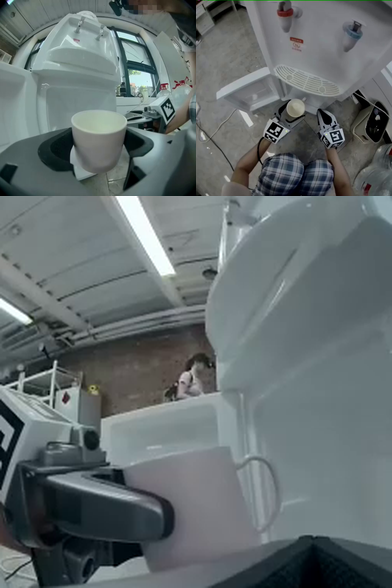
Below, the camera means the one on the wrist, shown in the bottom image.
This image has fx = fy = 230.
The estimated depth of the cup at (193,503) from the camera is 0.4 ft.
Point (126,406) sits 14.6 ft from the camera.
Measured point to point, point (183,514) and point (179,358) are 13.8 ft apart.
